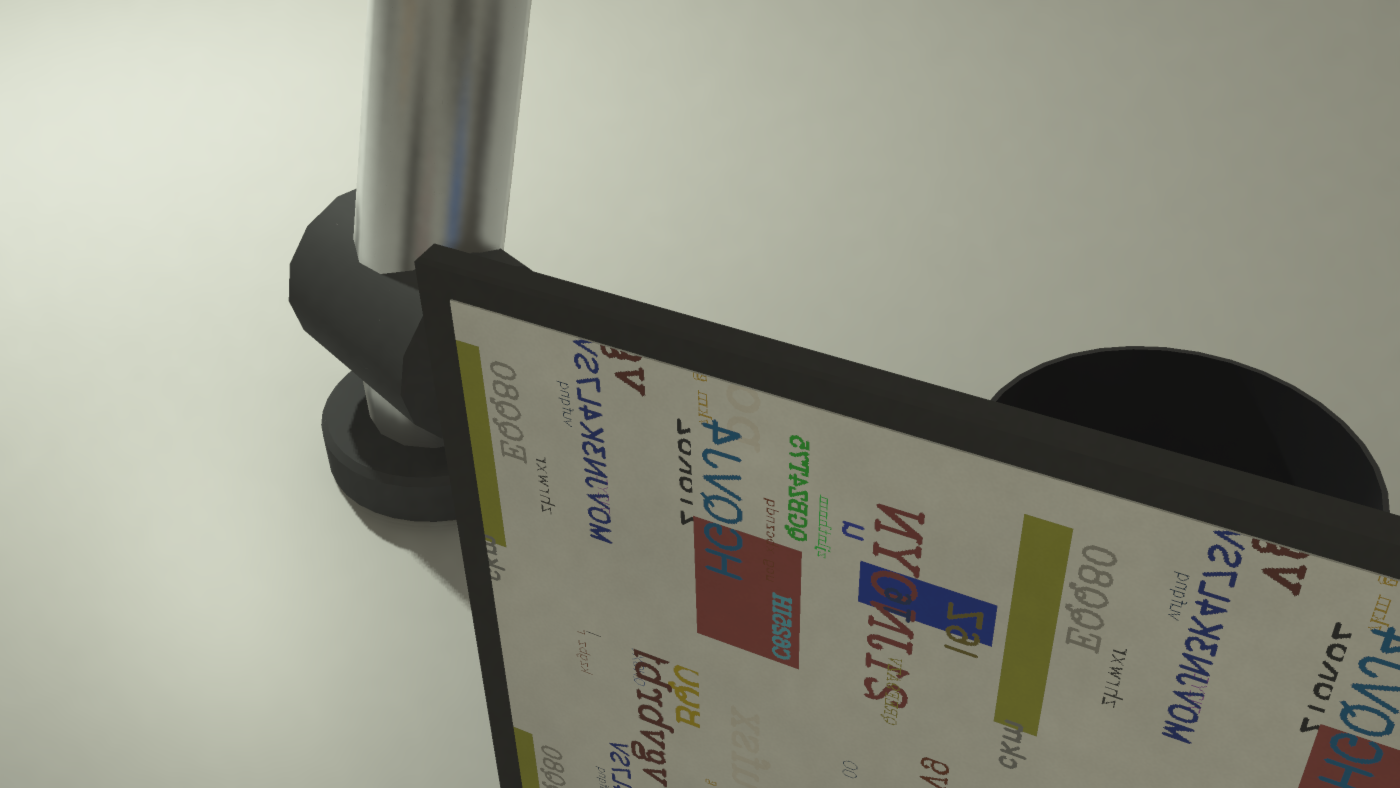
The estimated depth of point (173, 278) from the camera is 113.0 centimetres.
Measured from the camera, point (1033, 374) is 84.6 centimetres away.
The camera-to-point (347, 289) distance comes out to 87.9 centimetres.
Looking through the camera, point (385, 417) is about 92.8 centimetres away.
